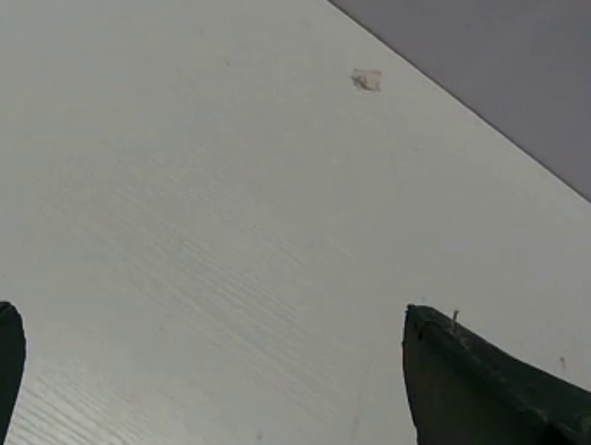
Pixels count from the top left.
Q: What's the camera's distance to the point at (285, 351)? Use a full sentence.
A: The distance between the lens and the point at (285, 351) is 42.4 cm.
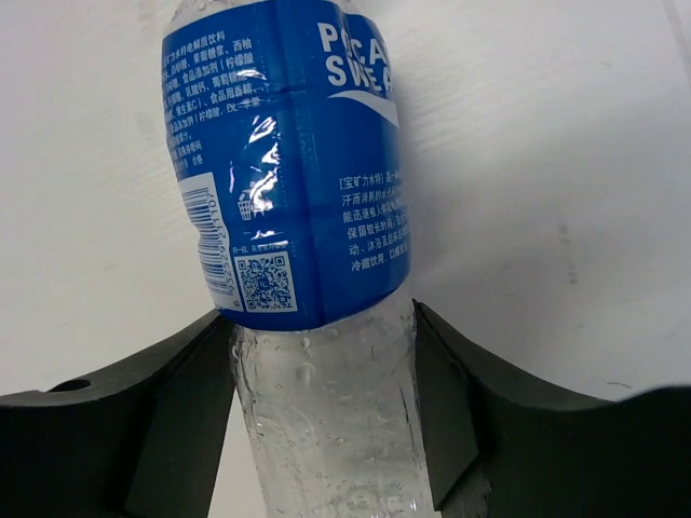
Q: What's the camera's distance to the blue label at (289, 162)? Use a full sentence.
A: The distance between the lens and the blue label at (289, 162) is 9.5 cm.
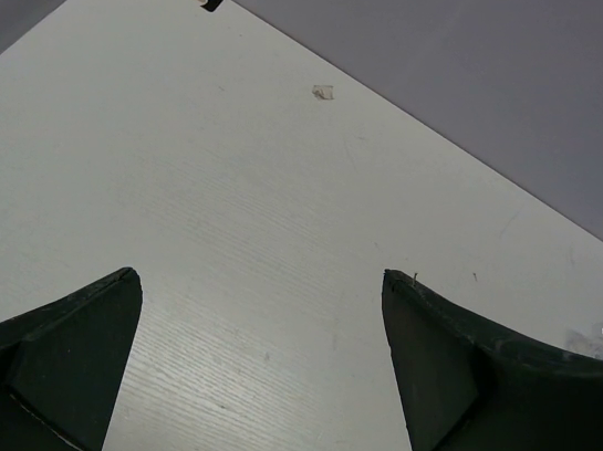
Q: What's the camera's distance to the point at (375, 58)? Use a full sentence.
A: The distance between the lens and the point at (375, 58) is 51.1 cm.
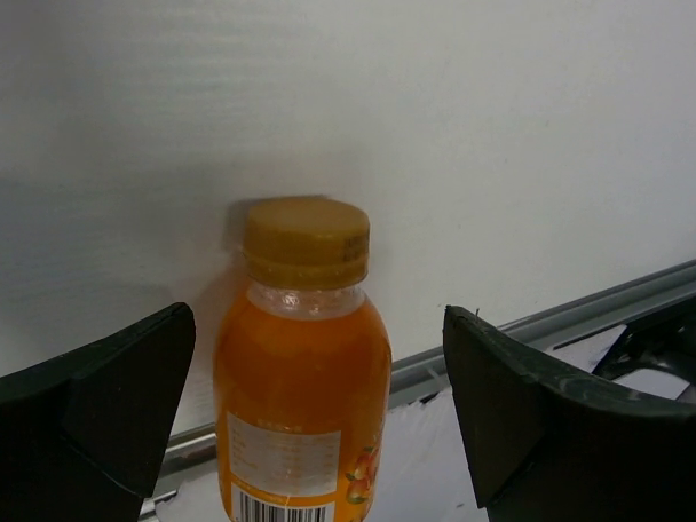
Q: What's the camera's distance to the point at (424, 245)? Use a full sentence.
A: The distance between the lens and the point at (424, 245) is 20.9 cm.
